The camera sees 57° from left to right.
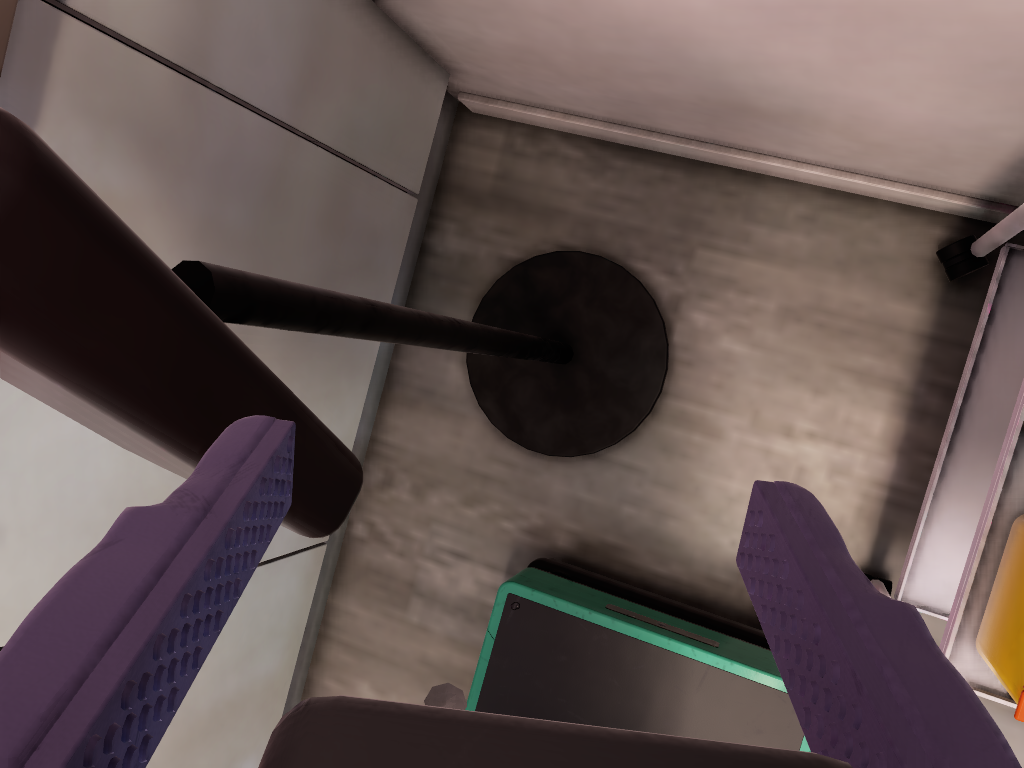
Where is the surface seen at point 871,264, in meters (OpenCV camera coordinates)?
(0.481, -0.160, 1.248)

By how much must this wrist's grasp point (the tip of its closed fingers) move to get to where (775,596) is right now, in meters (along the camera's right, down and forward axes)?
(0.039, 0.013, -0.024)

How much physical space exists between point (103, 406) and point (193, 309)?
1.94 inches

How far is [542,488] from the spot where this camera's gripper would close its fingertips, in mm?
1213

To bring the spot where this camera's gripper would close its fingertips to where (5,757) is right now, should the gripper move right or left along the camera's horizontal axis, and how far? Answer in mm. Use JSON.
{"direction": "left", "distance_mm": 46}

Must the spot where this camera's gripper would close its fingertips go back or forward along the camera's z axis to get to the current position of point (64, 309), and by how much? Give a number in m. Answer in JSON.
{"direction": "forward", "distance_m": 0.130}

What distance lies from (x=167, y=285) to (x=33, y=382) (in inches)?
3.52

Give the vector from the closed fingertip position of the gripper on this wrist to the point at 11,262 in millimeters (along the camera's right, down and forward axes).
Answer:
(-147, -55, 104)

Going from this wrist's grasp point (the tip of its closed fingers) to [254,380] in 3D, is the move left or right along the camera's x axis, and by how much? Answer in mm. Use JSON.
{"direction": "left", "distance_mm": 118}

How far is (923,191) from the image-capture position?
1.166 m

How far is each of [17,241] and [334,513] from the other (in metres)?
0.316

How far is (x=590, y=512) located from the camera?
135.2 centimetres

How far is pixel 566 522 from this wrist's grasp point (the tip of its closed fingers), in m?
1.210

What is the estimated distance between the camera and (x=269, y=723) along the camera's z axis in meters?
1.284

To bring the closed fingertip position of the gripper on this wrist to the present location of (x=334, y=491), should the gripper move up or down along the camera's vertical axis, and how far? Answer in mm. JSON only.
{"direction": "down", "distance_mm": 44}

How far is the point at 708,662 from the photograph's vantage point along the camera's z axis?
106.7 centimetres

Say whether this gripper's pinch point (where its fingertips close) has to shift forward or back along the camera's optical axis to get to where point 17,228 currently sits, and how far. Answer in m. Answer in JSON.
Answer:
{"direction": "forward", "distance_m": 0.101}

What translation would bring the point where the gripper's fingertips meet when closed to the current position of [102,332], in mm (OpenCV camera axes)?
(-141, -37, 150)

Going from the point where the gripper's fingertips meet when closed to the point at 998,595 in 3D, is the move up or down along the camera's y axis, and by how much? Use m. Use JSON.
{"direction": "down", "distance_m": 0.153}

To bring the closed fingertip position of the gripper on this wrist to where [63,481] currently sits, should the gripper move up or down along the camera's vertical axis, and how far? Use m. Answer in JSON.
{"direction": "down", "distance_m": 0.061}
